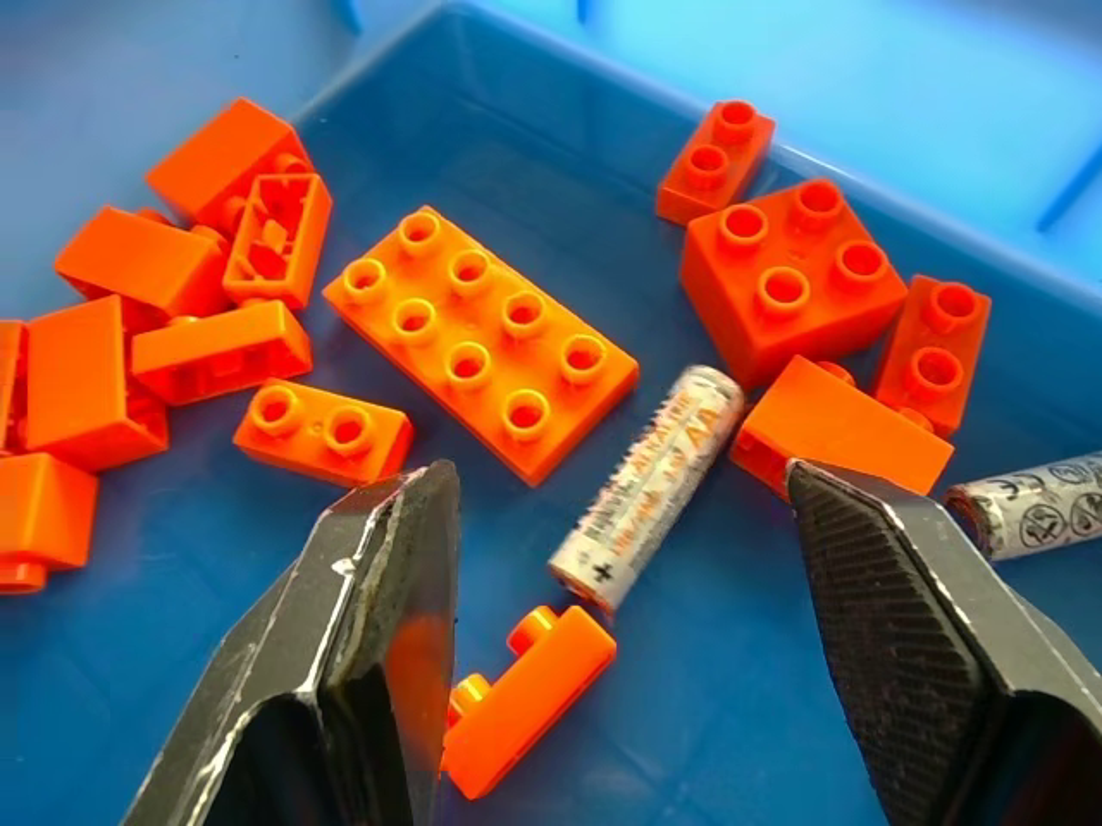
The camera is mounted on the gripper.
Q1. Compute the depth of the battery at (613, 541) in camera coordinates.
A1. 4.5 inches

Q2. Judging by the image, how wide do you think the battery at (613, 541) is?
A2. 0.5 inches

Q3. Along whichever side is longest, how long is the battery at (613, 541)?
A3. 1.9 inches

